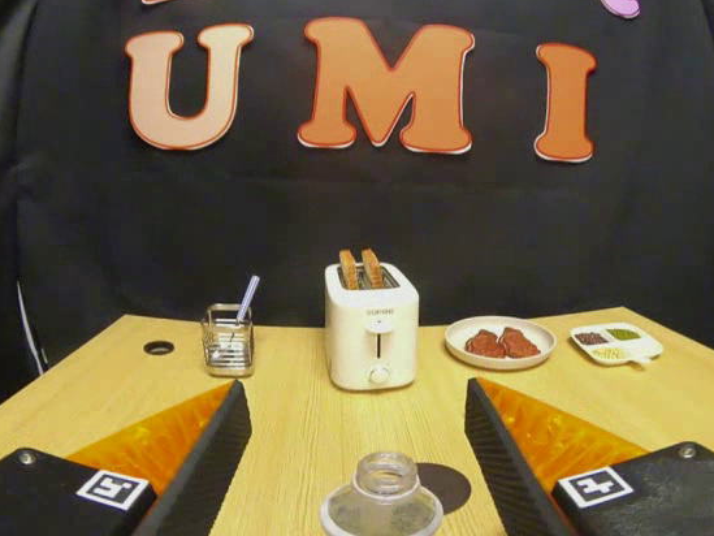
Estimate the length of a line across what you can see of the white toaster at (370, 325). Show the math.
Physical size ≈ 11.3 cm
Opposite edges: (327, 327), (417, 324)
Apparent size = √((417 − 327)² + (327 − 324)²) = 90 px
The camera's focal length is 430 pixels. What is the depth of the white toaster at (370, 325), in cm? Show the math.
Distance = focal length × physical size / apparent size = 430 × 11.3 / 90 = 54.0 cm
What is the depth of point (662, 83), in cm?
86.3
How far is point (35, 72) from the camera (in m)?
0.730
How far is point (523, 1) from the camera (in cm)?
81.5
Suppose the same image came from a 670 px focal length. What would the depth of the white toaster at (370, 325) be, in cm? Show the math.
Distance = focal length × physical size / apparent size = 670 × 11.3 / 90 = 84.1 cm
